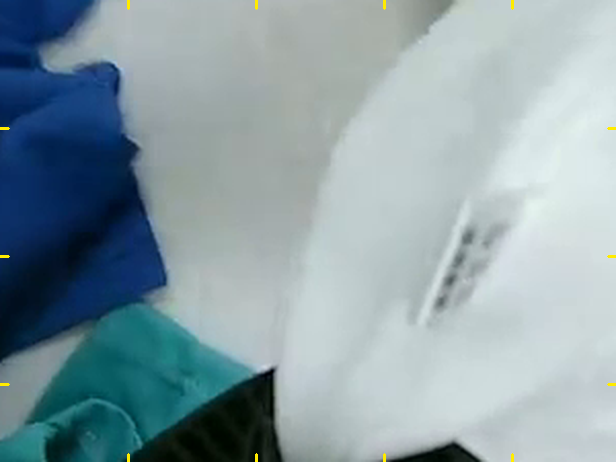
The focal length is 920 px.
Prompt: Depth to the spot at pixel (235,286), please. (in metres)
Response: 0.258

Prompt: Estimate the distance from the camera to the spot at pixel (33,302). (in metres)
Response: 0.272

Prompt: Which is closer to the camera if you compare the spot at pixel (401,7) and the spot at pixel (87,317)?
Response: spot at pixel (401,7)

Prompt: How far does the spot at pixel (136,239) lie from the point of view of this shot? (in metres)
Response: 0.260

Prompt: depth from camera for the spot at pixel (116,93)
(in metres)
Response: 0.245

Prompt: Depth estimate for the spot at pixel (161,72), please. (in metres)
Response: 0.255

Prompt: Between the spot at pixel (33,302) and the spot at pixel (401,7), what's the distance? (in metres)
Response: 0.134

